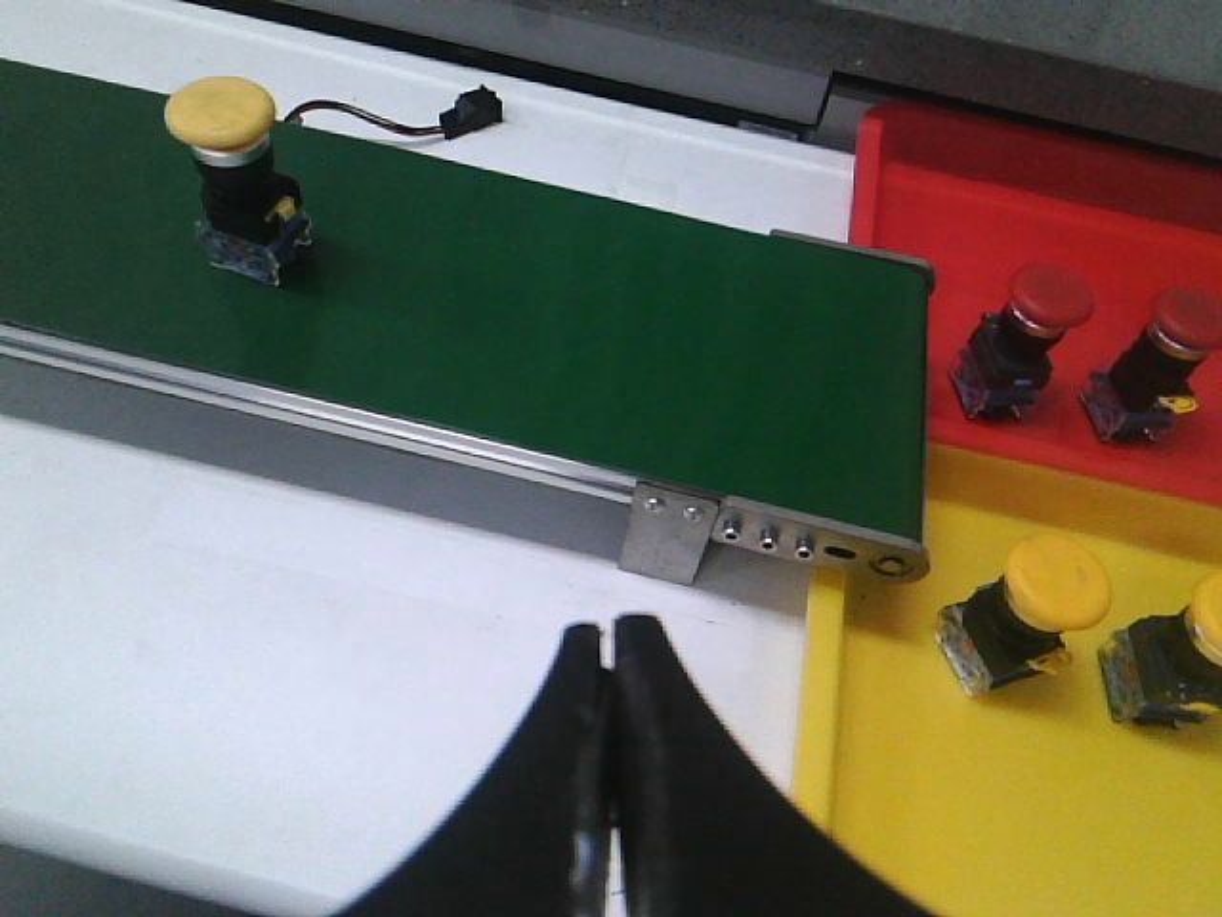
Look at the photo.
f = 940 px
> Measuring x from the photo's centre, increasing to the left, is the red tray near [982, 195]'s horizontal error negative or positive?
Negative.
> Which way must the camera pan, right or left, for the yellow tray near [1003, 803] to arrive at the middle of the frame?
Right.
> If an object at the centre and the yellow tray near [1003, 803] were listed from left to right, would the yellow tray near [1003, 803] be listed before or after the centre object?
After.
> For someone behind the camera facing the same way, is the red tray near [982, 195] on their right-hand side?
Yes.
